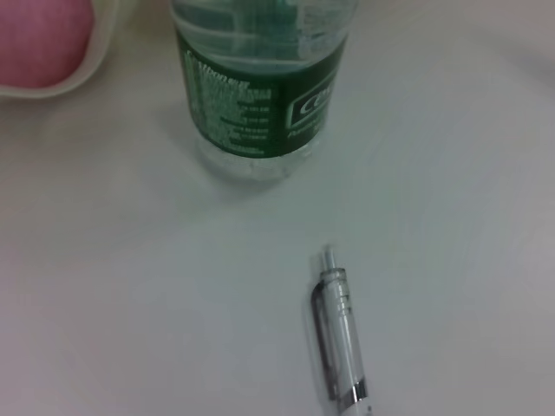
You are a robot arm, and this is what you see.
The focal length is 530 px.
The depth of point (170, 356) is 208 mm.
Measured point to point, point (192, 56) and point (449, 85) are 150 mm apart.
The range from the camera to point (192, 56) is 173 mm.
The scene depth at point (183, 263) is 224 mm.
In the real scene, point (170, 356) and point (349, 373) are separated by 70 mm, point to point.
Of point (349, 373) and point (449, 85), the lower depth value goes to point (349, 373).
